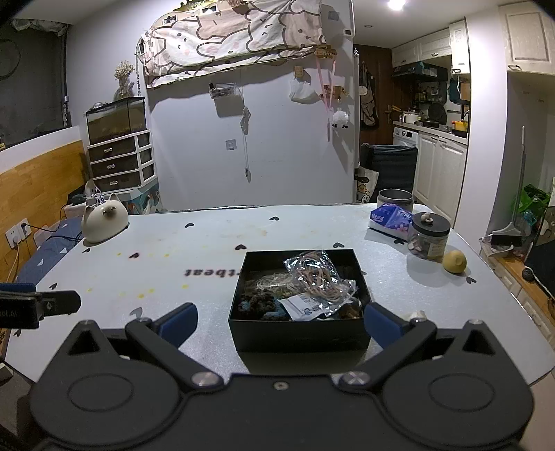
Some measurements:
### Estimate the real-world distance between the spot at pixel 407,425 and the spot at pixel 275,324. Roughly is fine. Tell me briefly.
It comes to 30 centimetres.

### Quick one: the spot at pixel 101,154 nearer the lens than the spot at pixel 380,102? Reply YES or NO.
YES

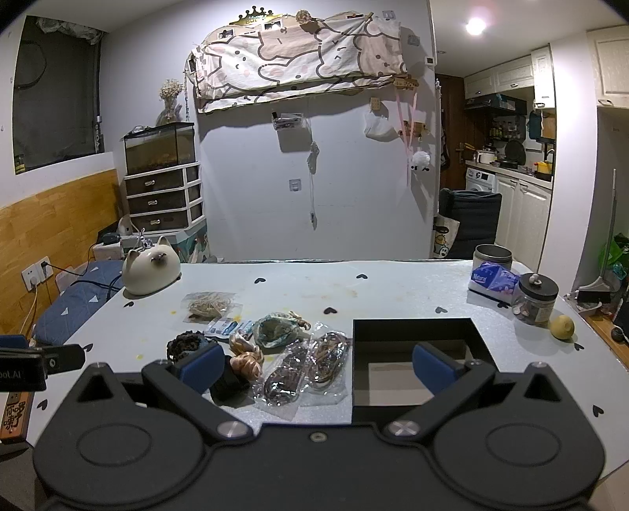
### Estimate the real-world distance between the spot at pixel 173,331 and the spot at pixel 171,57. Roughly is fine. Tell me briefly.
It comes to 139 centimetres.

### Quick one: the spot at pixel 220,230 nearer the lens than the spot at pixel 372,382? Reply YES or NO.
NO

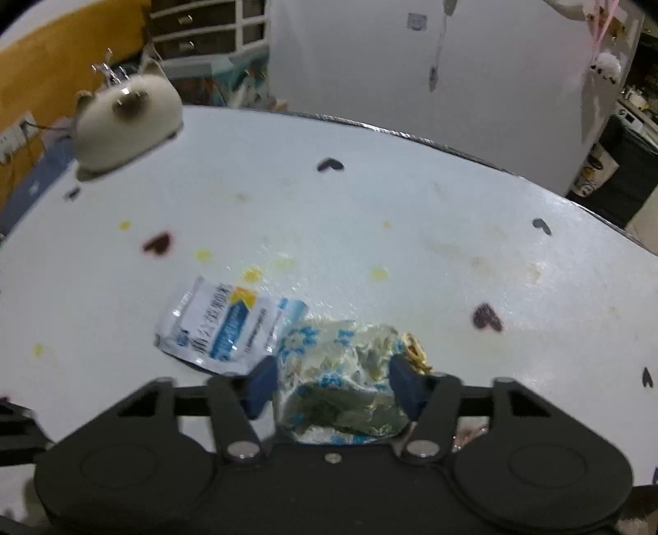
### Estimate the real-world distance between the spot at pixel 293,244 and the spot at pixel 401,187. Roughly is fine. Tell me briefly.
It comes to 14 centimetres.

### Quick one: the spot at pixel 208,290 nearer the lens than the spot at pixel 280,359? Reply YES or NO.
NO

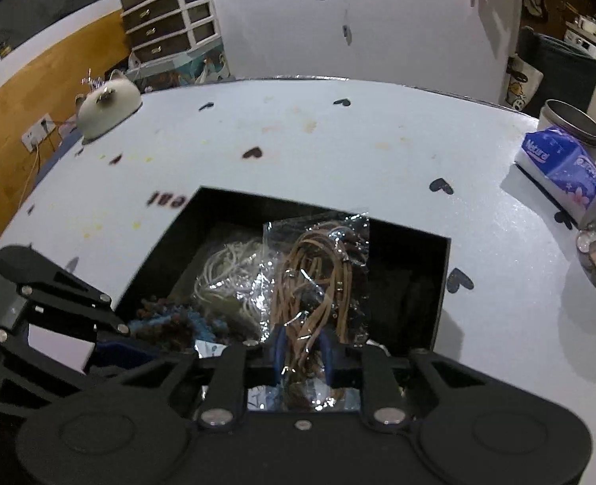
### Estimate the real-world distance between the spot at pixel 115,104 and the spot at pixel 91,56. Roughly is fine. Tell me briefly.
It comes to 90 centimetres.

### Quick one: the spot at pixel 412,96 nearer the lens than the spot at pixel 232,306? Reply YES or NO.
NO

